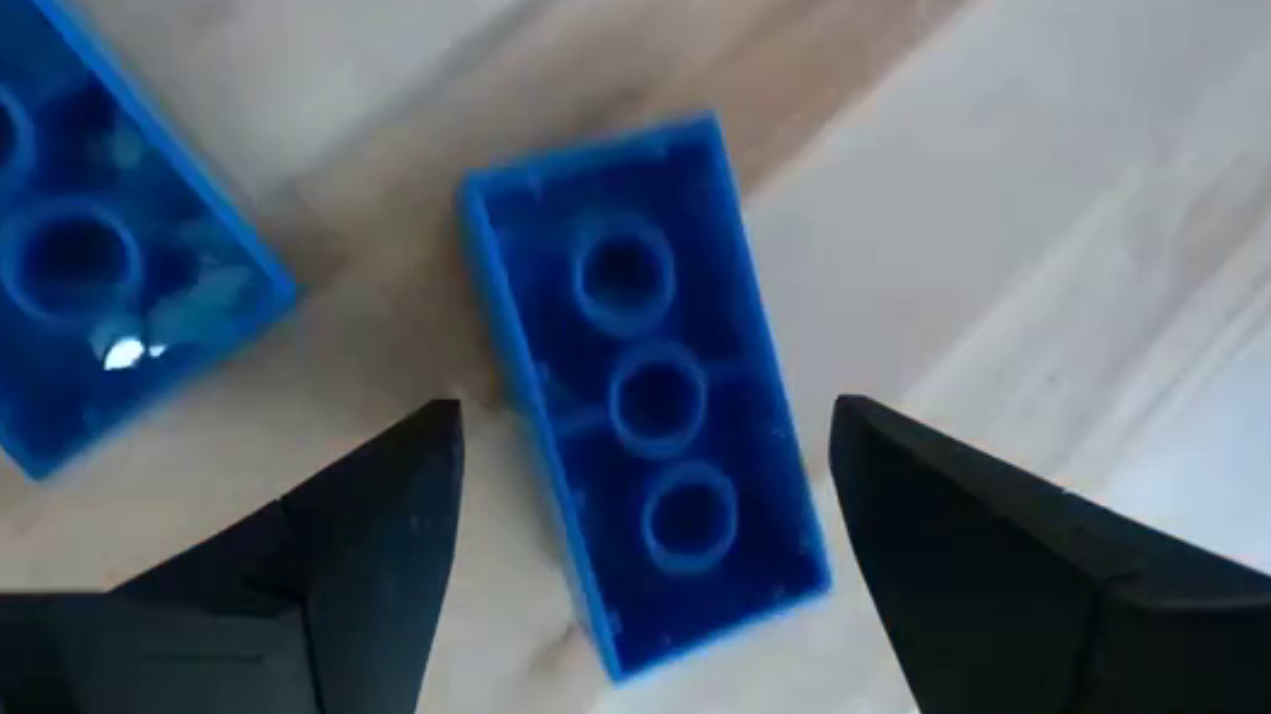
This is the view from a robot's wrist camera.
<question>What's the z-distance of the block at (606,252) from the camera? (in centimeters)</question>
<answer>About 10 cm</answer>
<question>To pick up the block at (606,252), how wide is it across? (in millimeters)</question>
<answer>About 33 mm</answer>
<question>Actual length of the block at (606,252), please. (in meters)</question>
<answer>About 0.06 m</answer>
